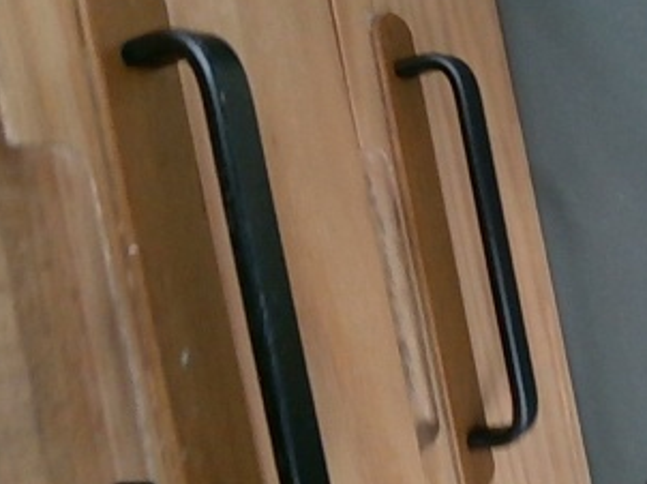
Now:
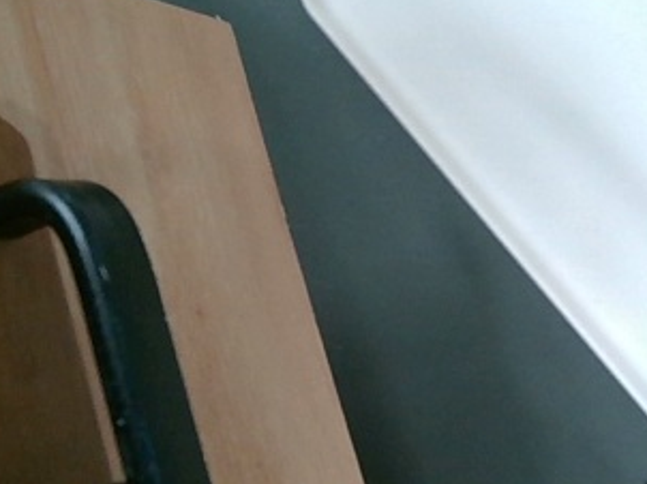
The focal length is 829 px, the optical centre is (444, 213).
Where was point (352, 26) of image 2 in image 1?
out of view
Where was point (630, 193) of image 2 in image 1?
out of view
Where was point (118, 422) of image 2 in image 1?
moved
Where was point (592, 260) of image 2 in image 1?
out of view
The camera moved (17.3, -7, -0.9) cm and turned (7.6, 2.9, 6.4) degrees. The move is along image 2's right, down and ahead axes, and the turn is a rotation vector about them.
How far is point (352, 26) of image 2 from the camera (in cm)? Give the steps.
In image 1: out of view, so can't triangulate
Depth ~ 42.1 cm
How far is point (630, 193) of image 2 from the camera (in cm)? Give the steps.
In image 1: out of view, so can't triangulate
Depth ~ 36.8 cm
